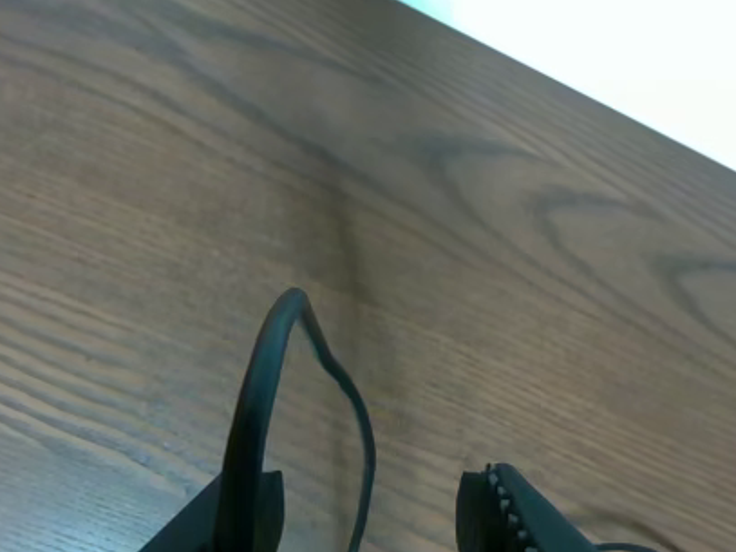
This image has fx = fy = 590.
depth from camera for point (x=24, y=458)
Use cm. Use a full sentence.
The depth of point (x=24, y=458) is 31.0cm.
does the camera sit more than 90cm from point (x=114, y=149)
Return a boolean.
False
How far does the camera sit from point (x=572, y=371) (cm)? Use a full sentence.
The estimated depth of point (x=572, y=371) from the camera is 39.5cm.
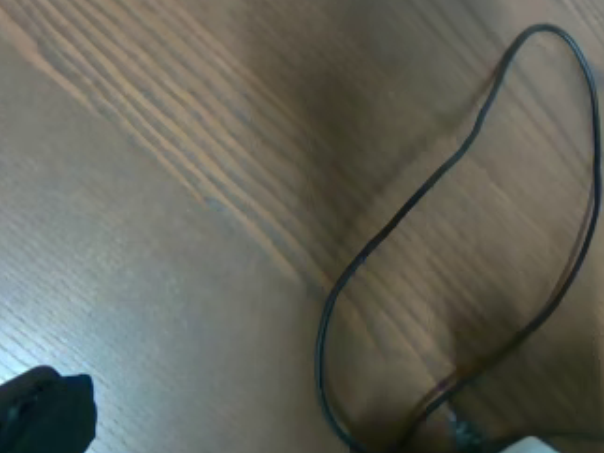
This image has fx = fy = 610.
depth from camera for point (x=494, y=364)
Use cm. Use a full sentence.
The depth of point (x=494, y=364) is 41.3cm.
does the camera sit more than 20cm from point (x=25, y=94)
Return a boolean.
True
How far does the camera sit from point (x=580, y=85) (cm)? Use a full sentence.
The estimated depth of point (x=580, y=85) from the camera is 43.5cm.
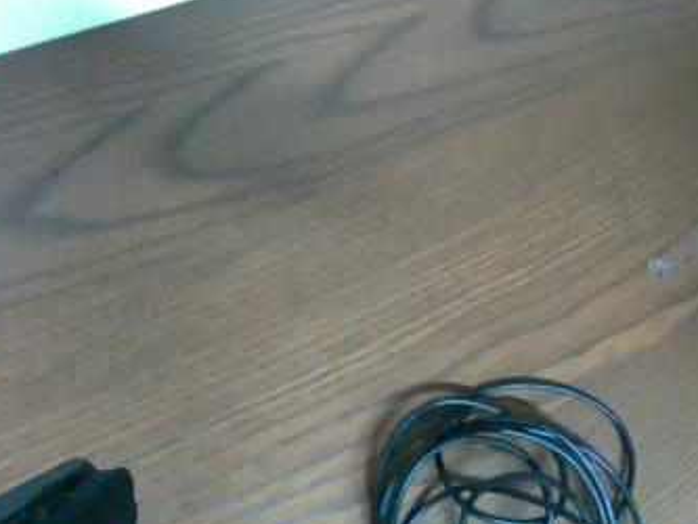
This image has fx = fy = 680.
depth from camera for point (x=252, y=518)
Use cm. Use a full sentence.
The depth of point (x=252, y=518) is 37.8cm.
does the camera sit more than 80cm from point (x=288, y=84)
Return a boolean.
False
How far does the camera sit from point (x=139, y=413) (cm)? Use a full sentence.
The estimated depth of point (x=139, y=413) from the camera is 38.9cm.
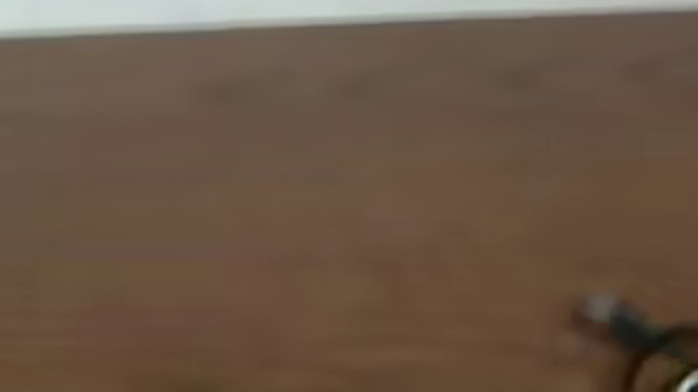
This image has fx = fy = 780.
depth from camera for point (x=106, y=233)
Use cm. Use a full sentence.
The depth of point (x=106, y=233) is 40.6cm.
does the camera sit more than 14cm from point (x=658, y=362)
Return a boolean.
True
How far does the camera sit from point (x=211, y=127) (cm)? Use a full sentence.
The estimated depth of point (x=211, y=127) from the camera is 48.3cm.
